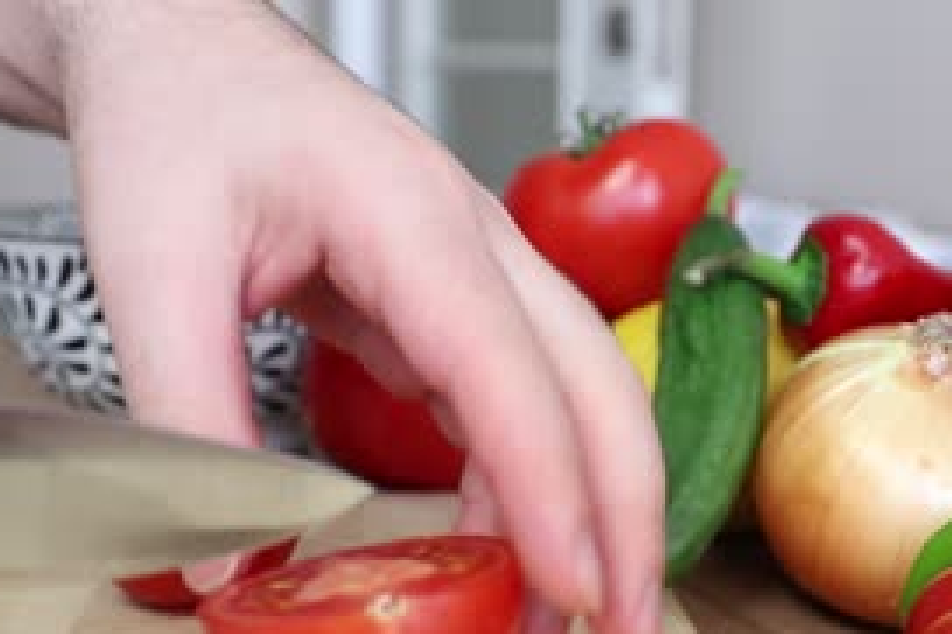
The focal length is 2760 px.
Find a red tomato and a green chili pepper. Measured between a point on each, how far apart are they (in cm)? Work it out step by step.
Red tomato: pixel (372, 632), depth ≈ 69.2 cm
Green chili pepper: pixel (708, 383), depth ≈ 86.0 cm
Gap in the image plane ≈ 10.8 cm
Depth gap = 86.0 − 69.2 = 16.8 cm
Straight-line distance = √(gap in the image plane² + depth gap²) = √(10.8² + 16.8²) = 20.0 cm
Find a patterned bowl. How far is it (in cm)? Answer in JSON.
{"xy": [78, 327], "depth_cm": 99.5}
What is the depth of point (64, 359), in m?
1.007
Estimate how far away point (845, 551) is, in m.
0.813
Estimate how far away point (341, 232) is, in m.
0.692
